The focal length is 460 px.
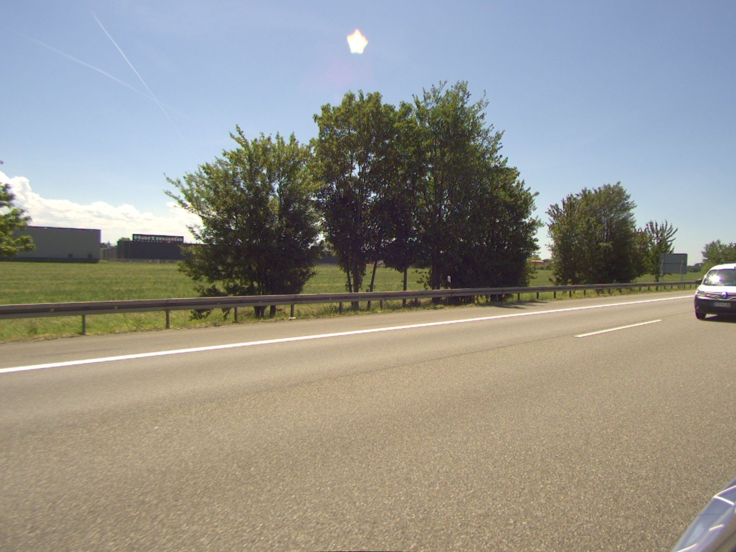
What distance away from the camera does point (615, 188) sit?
1669 inches

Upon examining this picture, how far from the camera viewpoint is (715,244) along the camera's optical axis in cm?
7673

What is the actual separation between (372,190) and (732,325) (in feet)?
49.3

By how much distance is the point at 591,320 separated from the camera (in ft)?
45.5

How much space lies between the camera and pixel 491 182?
29277 millimetres

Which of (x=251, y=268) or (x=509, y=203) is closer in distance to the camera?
(x=251, y=268)

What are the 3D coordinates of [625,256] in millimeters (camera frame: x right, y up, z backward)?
(23608, 1759, -42205)

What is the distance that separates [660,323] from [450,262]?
46.7 ft

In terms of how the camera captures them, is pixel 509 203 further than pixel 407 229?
Yes

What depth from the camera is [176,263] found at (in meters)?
17.8

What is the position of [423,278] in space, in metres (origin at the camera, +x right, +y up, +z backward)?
(3.53, -0.14, -29.00)

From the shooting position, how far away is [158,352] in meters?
8.65

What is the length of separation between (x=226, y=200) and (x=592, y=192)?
122ft

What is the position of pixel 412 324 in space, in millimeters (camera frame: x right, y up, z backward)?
(1226, -1284, -12767)

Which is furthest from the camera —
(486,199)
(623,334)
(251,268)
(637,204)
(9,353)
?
(637,204)

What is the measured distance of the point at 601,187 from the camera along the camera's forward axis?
1649 inches

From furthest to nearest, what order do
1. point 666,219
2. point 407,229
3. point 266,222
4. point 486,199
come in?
1. point 666,219
2. point 486,199
3. point 407,229
4. point 266,222

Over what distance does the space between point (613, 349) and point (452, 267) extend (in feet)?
59.0

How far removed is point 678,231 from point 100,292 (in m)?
62.7

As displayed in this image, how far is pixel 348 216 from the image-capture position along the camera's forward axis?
73.6ft

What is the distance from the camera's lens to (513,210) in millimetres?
28365

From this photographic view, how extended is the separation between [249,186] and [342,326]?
26.3ft

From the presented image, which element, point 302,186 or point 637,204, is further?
point 637,204
